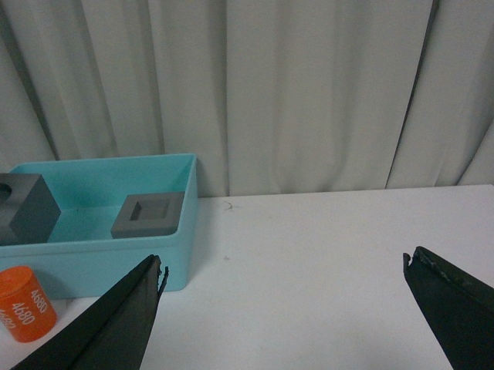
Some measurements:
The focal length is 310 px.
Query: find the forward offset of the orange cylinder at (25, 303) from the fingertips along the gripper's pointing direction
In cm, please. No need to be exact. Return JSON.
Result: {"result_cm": 15}
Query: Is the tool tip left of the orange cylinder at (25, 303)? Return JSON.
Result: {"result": false}
